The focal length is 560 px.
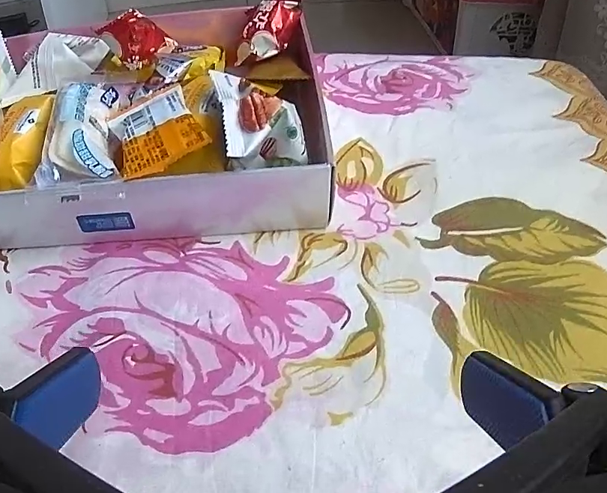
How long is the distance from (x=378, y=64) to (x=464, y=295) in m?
0.225

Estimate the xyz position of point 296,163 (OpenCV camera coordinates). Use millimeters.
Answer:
(-4, -46, 307)

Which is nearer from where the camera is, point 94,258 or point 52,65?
point 94,258

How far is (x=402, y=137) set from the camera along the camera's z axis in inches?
14.65

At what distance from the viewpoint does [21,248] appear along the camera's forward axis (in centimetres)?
30.7

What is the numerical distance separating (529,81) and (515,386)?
15.52 inches

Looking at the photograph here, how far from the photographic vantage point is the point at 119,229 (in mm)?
300

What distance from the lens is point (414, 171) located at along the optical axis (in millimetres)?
351

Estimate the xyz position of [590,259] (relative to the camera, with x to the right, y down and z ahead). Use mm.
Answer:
(172, 9, 304)

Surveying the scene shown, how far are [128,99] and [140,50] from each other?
0.148 ft

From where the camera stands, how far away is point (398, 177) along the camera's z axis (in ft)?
1.147

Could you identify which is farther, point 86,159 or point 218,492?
point 86,159

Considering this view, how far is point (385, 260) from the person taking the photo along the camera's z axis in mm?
304

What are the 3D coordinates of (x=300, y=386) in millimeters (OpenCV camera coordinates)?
(-1, 65, 255)

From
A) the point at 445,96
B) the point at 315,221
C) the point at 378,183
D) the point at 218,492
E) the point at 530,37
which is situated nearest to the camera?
the point at 218,492

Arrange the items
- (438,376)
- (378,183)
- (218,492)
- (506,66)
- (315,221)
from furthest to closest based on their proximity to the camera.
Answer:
(506,66) > (378,183) > (315,221) > (438,376) > (218,492)

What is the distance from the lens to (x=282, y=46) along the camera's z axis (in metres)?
0.383

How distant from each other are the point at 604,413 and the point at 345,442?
171 millimetres

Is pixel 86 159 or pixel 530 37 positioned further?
pixel 530 37

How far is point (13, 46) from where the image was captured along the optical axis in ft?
1.299

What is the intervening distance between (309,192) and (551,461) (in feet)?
0.776

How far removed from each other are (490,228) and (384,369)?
0.116 meters

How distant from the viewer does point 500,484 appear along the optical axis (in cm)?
6.4
